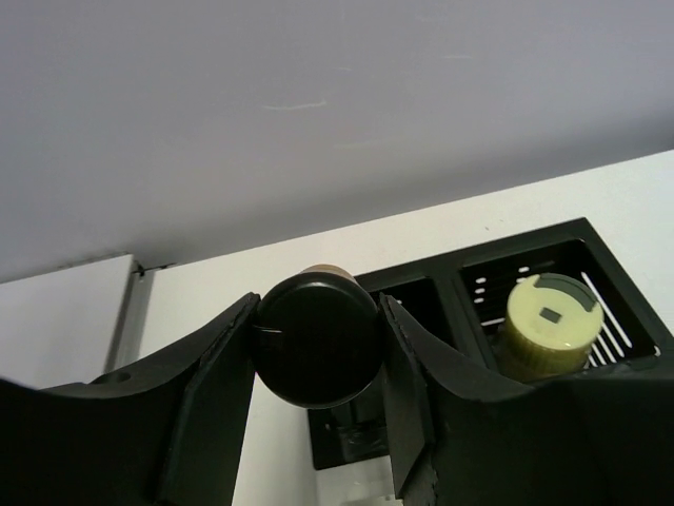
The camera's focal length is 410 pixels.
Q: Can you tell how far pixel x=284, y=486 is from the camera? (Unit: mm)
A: It's about 318 mm away.
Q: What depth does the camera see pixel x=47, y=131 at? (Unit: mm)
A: About 380 mm from the camera.
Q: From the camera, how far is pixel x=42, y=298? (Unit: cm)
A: That's 49.5 cm.
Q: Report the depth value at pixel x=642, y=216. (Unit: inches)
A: Close to 15.3 in.
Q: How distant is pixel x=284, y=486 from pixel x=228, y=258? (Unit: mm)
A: About 254 mm.
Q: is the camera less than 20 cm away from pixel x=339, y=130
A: no
